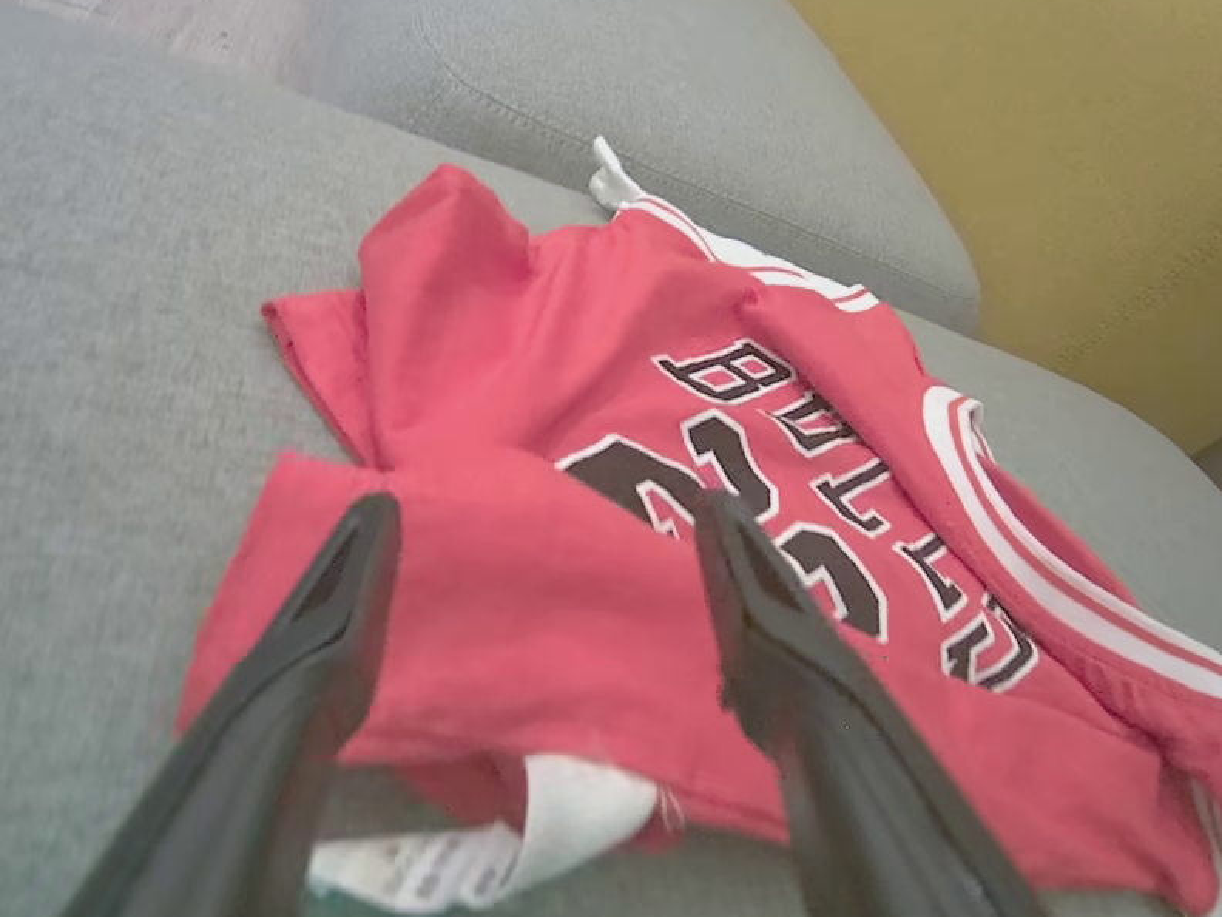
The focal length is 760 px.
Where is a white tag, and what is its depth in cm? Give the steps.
Location: (429, 871)
Endpoints: (353, 896), (639, 777)
Size in the image = sqrt((639 - 353)^2 + (896 - 777)^2) = 310 px
Real size: about 5.1 cm
Depth = focal length * real size / size in the image = 760 * 5.1 / 310 = 12.5 cm
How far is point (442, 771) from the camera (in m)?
0.135
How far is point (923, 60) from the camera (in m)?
0.831
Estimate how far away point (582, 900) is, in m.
0.142
